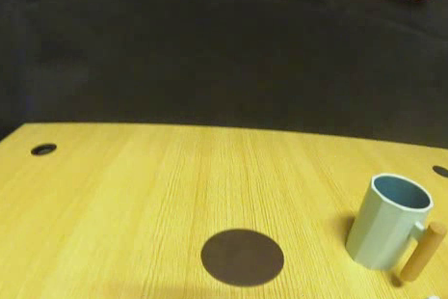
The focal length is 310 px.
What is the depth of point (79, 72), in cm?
53.9
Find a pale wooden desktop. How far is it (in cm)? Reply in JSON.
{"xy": [72, 218], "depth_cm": 35.4}
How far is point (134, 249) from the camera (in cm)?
32.3
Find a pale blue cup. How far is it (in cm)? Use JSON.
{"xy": [386, 220], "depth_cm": 27.2}
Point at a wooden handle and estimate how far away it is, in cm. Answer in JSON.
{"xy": [422, 253], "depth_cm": 24.5}
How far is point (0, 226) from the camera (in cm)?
31.8
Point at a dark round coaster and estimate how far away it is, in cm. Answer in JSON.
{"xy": [242, 257], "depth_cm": 32.1}
